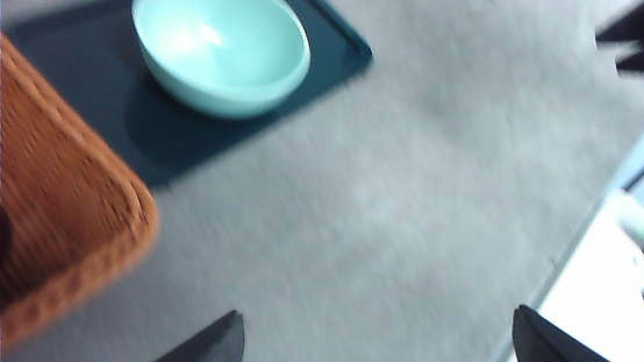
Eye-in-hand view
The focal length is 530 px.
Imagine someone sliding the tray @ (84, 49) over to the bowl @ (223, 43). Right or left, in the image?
right
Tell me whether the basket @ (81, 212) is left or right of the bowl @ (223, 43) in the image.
left
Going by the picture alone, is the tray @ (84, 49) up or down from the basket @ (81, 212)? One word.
up
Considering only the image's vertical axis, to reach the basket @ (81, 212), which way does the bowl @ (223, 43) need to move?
down
